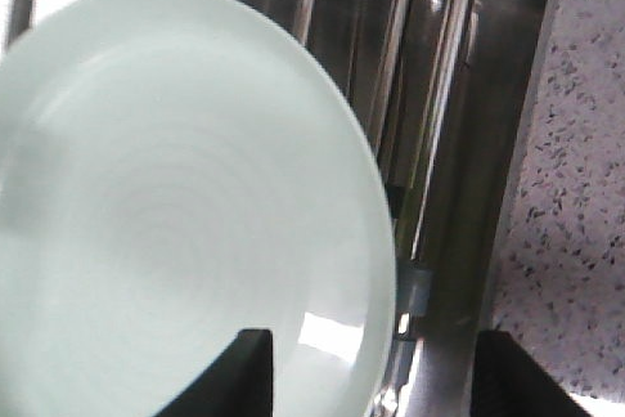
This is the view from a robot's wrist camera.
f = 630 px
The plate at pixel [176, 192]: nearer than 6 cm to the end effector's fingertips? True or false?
False
